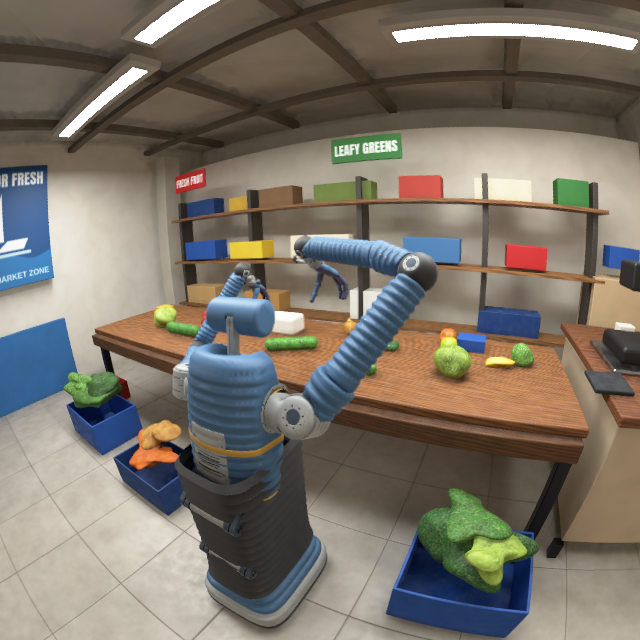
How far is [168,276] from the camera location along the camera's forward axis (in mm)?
4378

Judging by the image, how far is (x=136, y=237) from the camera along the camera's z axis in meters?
4.10

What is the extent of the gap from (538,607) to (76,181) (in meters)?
5.57

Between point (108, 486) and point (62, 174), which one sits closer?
point (108, 486)

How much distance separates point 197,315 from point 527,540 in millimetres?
3002

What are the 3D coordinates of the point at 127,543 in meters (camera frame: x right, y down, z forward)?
(-1.112, 1.292, 1.385)

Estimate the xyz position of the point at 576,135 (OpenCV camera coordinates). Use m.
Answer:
(2.366, -1.702, 2.077)

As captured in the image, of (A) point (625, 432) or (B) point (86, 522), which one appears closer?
(A) point (625, 432)

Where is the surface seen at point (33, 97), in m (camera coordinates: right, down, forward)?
(-2.437, -1.893, 1.599)

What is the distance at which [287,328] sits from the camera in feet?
7.52

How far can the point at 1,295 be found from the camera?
2.47 metres

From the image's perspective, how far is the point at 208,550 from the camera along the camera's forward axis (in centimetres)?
102.9

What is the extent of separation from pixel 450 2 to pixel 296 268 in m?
3.13

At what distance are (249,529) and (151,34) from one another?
91.65 inches

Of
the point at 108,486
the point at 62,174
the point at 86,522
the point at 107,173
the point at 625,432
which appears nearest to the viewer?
the point at 625,432

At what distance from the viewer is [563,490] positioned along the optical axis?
4.485 feet

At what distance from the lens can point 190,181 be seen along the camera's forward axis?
345.7 cm

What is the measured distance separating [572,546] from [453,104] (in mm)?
4109

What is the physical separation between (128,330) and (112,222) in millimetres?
2113

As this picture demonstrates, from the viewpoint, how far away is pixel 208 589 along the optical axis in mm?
1097

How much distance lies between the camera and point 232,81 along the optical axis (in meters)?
2.42

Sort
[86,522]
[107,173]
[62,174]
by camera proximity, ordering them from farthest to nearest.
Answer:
[107,173], [62,174], [86,522]
